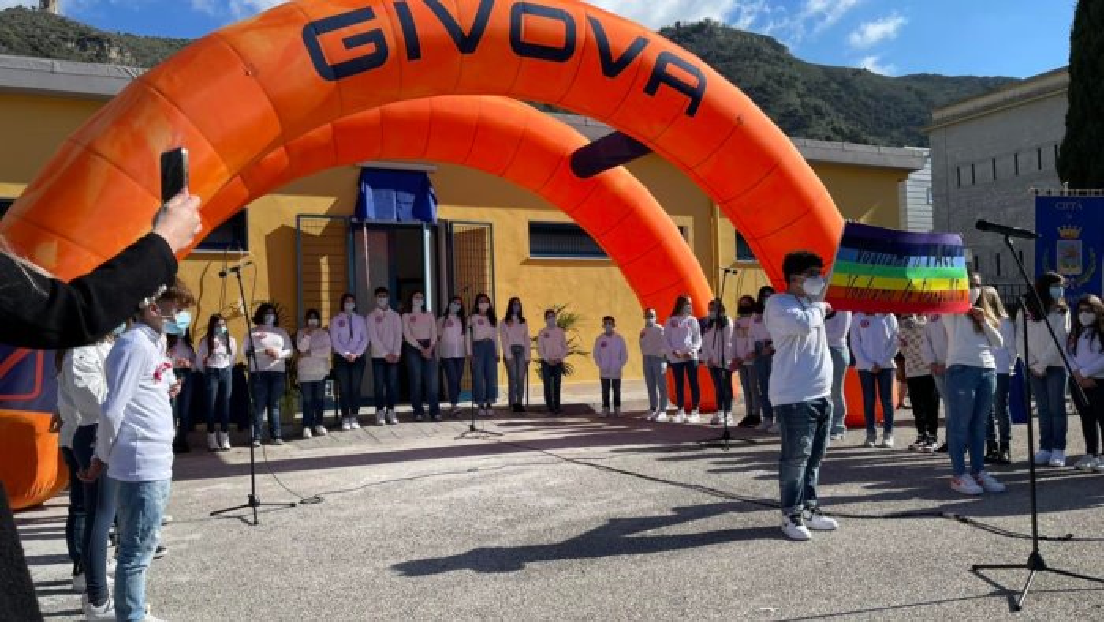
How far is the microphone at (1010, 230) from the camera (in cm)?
509.4
